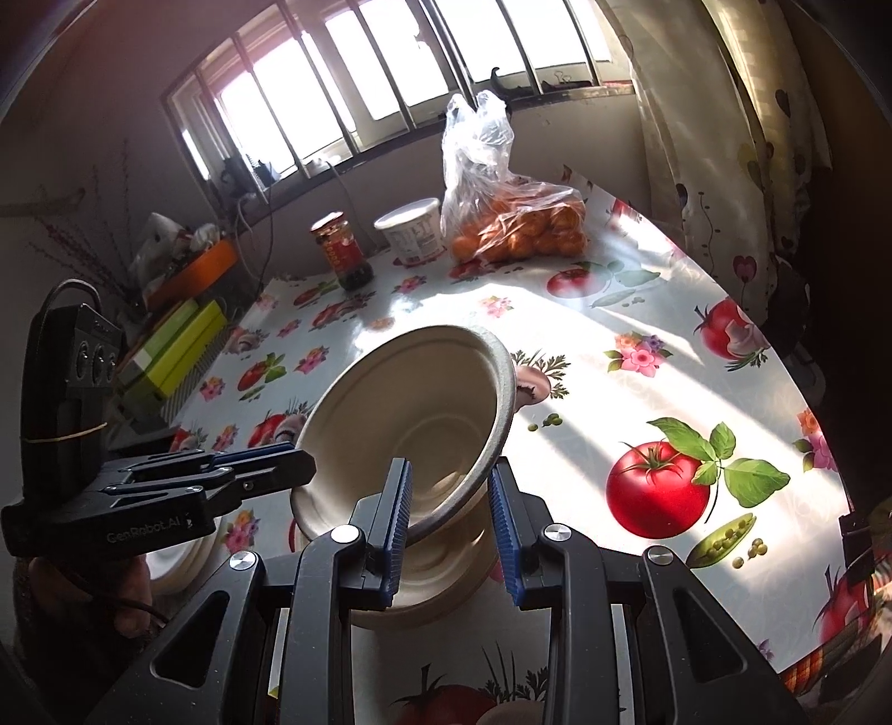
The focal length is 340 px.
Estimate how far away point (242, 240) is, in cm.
75.4
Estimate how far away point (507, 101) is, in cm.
52.8
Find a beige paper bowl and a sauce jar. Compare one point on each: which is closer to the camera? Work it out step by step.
Beige paper bowl: pixel (428, 399), depth ≈ 20.1 cm
Sauce jar: pixel (333, 232), depth ≈ 51.8 cm
Depths: 20.1 < 51.8
Closer to the camera: beige paper bowl
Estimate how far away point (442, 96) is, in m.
0.592
